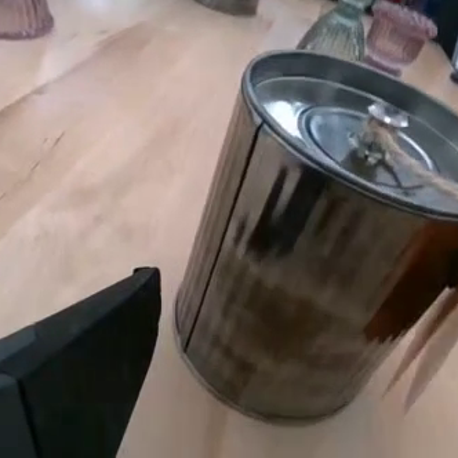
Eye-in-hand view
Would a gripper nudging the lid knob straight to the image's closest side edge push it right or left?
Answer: right
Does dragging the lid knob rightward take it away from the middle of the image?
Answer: yes
